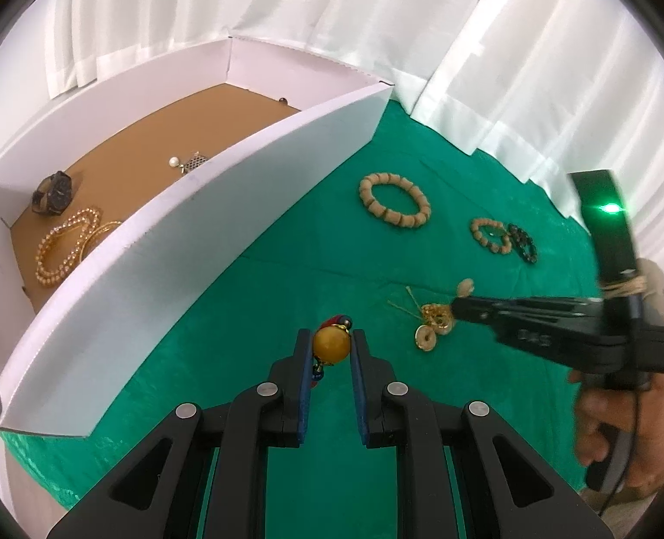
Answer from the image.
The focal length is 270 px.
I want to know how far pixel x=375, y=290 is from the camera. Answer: Approx. 23.3 centimetres
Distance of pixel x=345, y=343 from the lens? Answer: Approx. 12.0 centimetres
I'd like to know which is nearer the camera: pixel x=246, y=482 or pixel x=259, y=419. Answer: Pixel x=246, y=482
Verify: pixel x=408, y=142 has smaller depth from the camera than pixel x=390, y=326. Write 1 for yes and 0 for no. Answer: 0
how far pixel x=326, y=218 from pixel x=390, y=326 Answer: Approx. 12.2 centimetres
